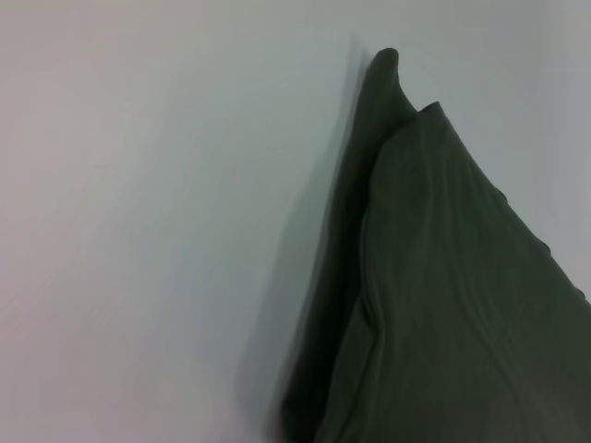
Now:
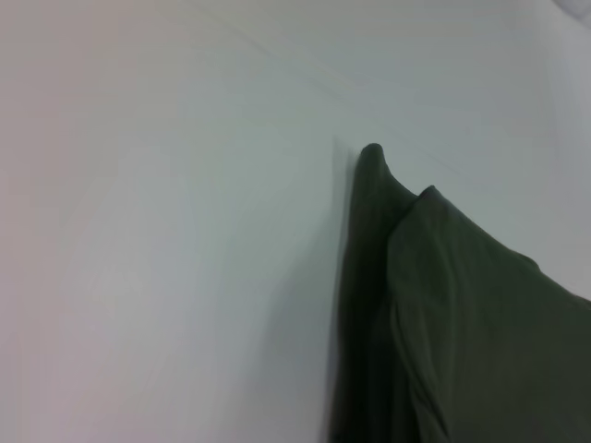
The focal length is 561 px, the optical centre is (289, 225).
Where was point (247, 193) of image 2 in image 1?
[210, 28]
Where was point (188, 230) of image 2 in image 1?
[138, 47]
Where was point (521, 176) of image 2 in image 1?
[490, 97]
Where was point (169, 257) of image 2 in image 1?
[112, 68]
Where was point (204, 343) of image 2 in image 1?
[136, 168]
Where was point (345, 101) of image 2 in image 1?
out of view
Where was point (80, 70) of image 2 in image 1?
out of view
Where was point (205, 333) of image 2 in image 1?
[138, 158]
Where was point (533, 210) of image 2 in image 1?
[492, 132]
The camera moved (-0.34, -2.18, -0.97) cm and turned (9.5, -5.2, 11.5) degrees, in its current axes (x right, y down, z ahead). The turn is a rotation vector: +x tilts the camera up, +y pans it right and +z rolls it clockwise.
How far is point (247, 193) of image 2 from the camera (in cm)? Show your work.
Match in image 1: (210, 28)
Lens distortion: small
Corrected for the turn = (210, 28) rotated by (-9.5, 5.2, -11.5) degrees = (237, 142)
Parallax in y = 142 − 193 = -51 px
Pixels from centre = 142 − 225 = -83 px
Depth = (focal length × move down − pixels from centre × move ahead) / parallax = (561 × (-2.18) − (-83) × (-0.97)) / (-51) = (-1222.98 − 80.51) / (-51) = -1303.49 / (-51) = 25.6 cm
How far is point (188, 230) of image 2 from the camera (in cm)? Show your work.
Match in image 1: (138, 47)
Lens distortion: small
Corrected for the turn = (138, 47) rotated by (-9.5, 5.2, -11.5) degrees = (174, 174)
Parallax in y = 174 − 230 = -56 px
Pixels from centre = 174 − 225 = -51 px
Depth = (focal length × move down − pixels from centre × move ahead) / parallax = (561 × (-2.18) − (-51) × (-0.97)) / (-56) = (-1222.98 − 49.47) / (-56) = -1272.45 / (-56) = 22.7 cm
